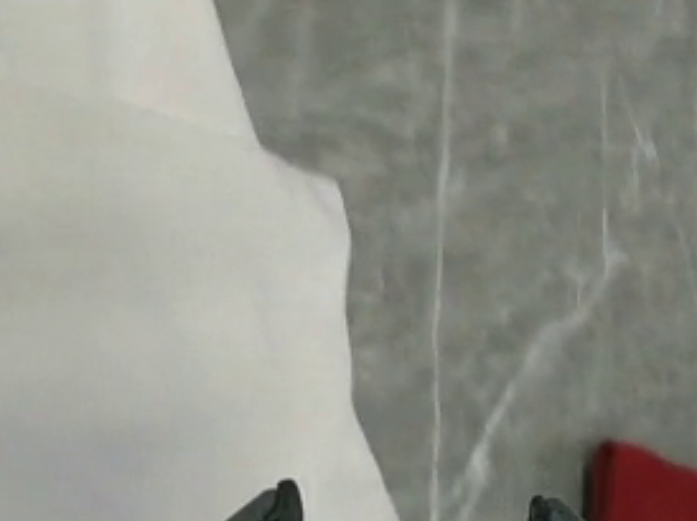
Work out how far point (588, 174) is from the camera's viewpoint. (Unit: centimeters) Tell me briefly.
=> Relative to the camera, point (588, 174) sits at a depth of 48.7 cm.
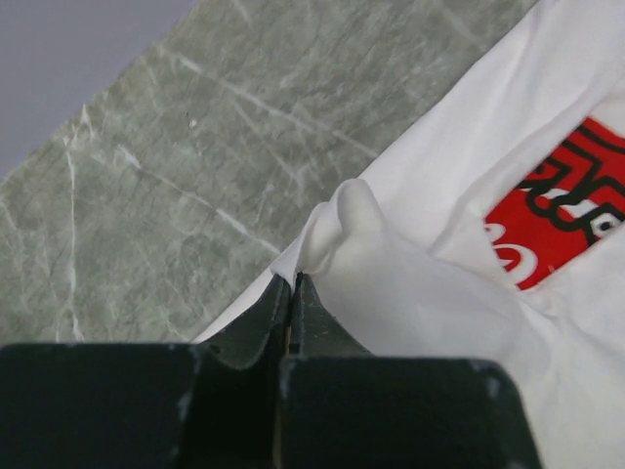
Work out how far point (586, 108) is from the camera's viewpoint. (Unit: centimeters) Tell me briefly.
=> Relative to the camera, point (586, 108) sits at a depth of 28.8 cm.
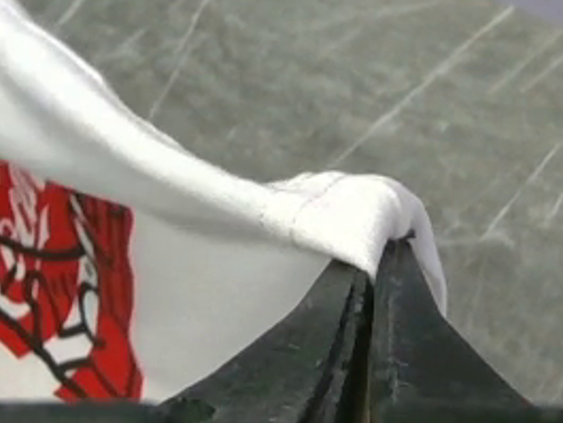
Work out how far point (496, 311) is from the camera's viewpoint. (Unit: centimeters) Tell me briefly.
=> Relative to the camera, point (496, 311) sits at a depth of 56.1 cm.
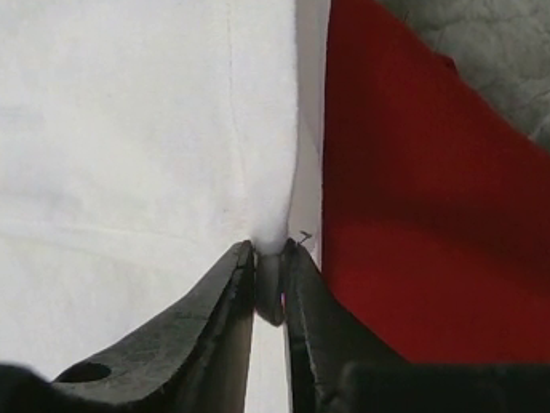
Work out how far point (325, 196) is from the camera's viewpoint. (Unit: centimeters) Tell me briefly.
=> Relative to the camera, point (325, 196) sits at a depth of 17.1 cm.
